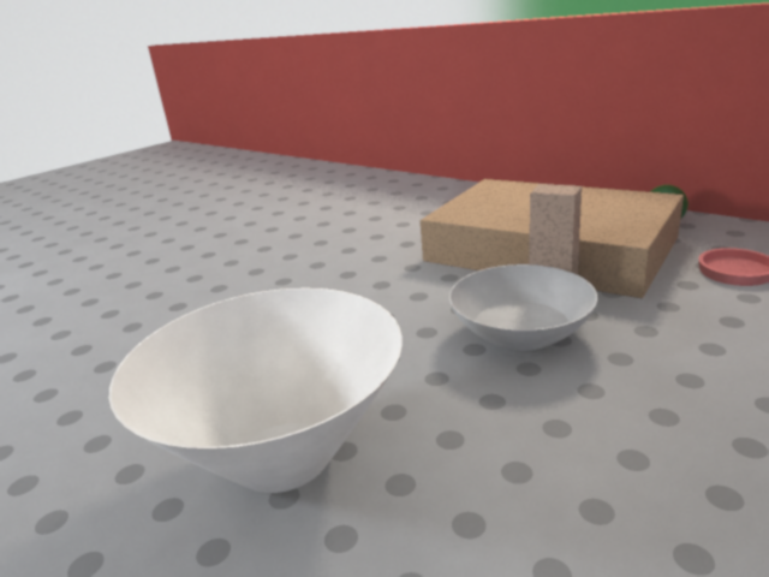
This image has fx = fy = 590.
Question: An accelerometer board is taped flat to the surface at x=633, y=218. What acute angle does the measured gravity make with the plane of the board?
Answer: 90 deg

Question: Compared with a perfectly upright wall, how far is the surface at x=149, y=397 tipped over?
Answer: 32 deg

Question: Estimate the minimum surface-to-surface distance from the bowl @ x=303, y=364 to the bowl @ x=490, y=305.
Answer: 87 millimeters

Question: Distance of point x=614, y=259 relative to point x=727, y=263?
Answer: 123 millimeters

